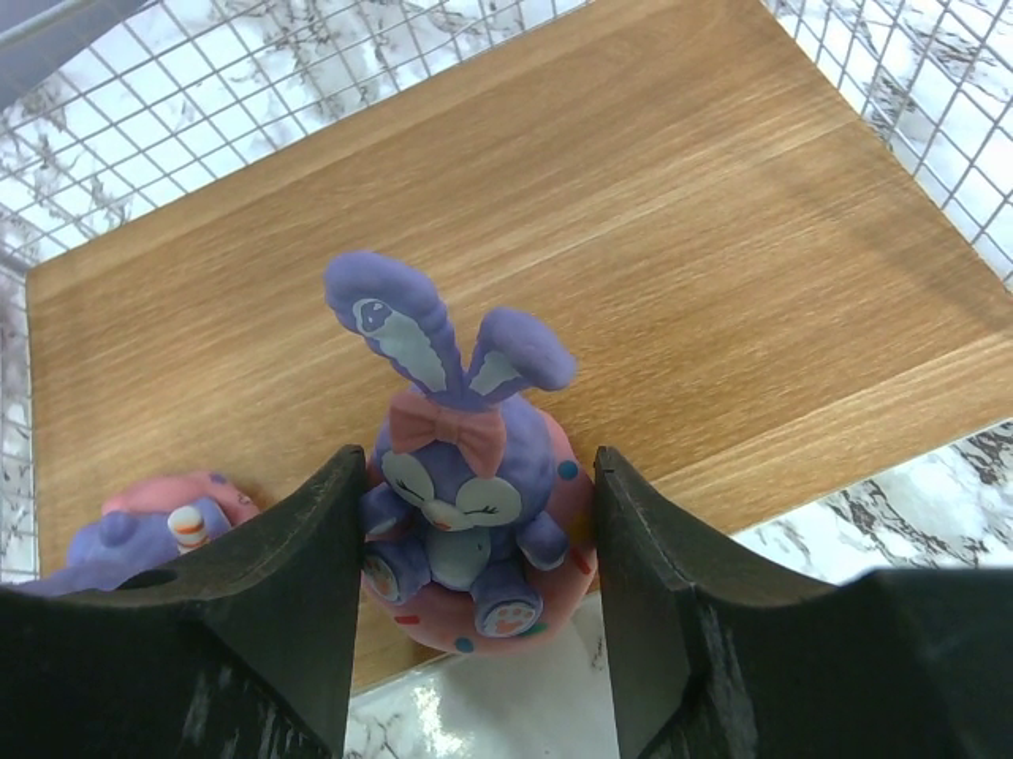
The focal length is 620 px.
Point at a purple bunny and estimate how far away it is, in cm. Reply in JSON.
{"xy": [462, 457], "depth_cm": 11.5}
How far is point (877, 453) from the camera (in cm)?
15.5
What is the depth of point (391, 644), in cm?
16.4
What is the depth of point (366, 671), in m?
0.163
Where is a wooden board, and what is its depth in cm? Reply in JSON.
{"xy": [782, 328], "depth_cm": 17.1}
